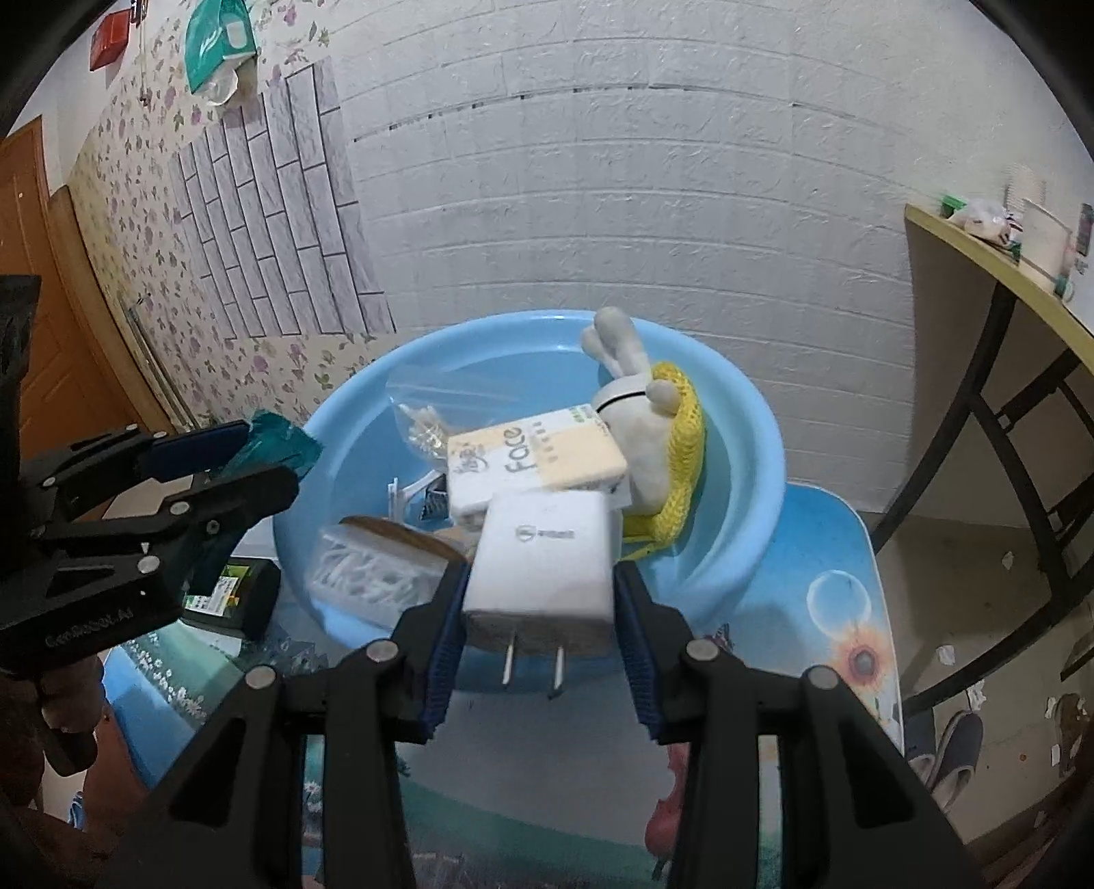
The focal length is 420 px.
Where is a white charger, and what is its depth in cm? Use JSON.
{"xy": [537, 593], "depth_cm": 10.0}
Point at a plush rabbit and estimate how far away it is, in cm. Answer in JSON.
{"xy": [640, 405], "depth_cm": 20.1}
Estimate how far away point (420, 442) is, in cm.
23.2
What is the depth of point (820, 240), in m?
0.44
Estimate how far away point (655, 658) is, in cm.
7.5
